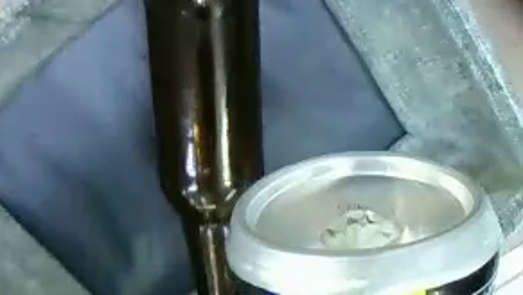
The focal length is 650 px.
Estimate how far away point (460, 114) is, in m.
0.349
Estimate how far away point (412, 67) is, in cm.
33.7
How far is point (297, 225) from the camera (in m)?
0.119
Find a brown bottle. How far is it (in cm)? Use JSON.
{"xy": [203, 8], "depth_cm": 28.1}
